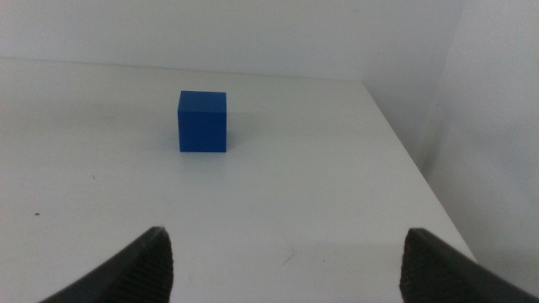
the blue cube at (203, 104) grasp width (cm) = 5.1
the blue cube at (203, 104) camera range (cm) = 42.1
